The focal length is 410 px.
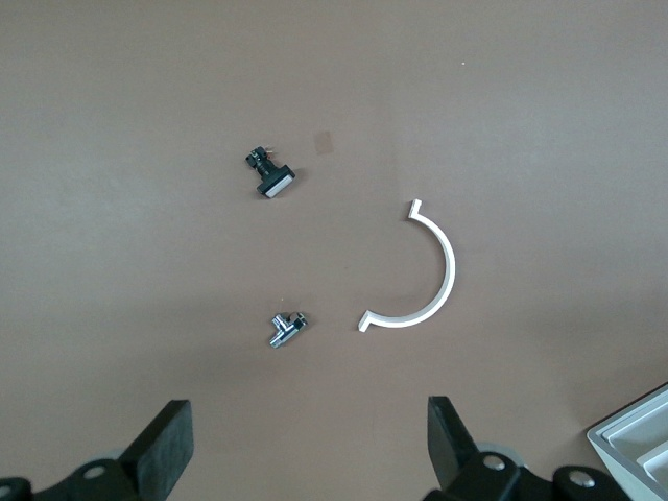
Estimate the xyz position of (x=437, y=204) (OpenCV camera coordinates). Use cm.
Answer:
(13.8, -7.0, 55.7)

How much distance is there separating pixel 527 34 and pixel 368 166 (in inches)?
10.75

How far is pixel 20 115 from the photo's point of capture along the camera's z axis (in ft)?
1.831

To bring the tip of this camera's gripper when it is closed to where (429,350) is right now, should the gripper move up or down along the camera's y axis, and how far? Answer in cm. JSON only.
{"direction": "down", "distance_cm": 7.3}

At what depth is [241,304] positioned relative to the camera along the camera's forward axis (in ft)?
1.888

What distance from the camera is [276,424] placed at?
23.24 inches

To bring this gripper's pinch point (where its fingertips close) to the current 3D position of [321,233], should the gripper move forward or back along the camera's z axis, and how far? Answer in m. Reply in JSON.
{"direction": "forward", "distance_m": 0.400}

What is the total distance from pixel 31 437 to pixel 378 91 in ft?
2.340

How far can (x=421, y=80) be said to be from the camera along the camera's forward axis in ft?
1.781

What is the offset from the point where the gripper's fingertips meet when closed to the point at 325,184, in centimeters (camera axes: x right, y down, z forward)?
(-0.6, -16.0, 39.4)

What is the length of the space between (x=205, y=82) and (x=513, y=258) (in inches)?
19.20

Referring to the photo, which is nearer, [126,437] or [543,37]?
[543,37]

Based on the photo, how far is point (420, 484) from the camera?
1.949 feet

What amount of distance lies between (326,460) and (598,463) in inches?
15.66

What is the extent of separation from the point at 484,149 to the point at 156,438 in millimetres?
536

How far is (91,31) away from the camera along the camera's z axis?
0.546 metres

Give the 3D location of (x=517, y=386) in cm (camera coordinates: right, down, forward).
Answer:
(25.8, 18.9, 57.7)

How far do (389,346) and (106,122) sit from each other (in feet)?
1.653

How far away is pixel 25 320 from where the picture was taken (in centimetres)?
58.5

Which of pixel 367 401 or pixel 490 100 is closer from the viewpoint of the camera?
pixel 490 100

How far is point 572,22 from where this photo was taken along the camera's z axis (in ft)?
1.748

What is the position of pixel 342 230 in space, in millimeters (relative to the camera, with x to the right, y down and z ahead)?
(8, -35, 563)

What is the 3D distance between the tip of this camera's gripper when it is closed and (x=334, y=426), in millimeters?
464

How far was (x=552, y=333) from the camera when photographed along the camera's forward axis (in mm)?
569

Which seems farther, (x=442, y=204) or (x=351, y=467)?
(x=351, y=467)
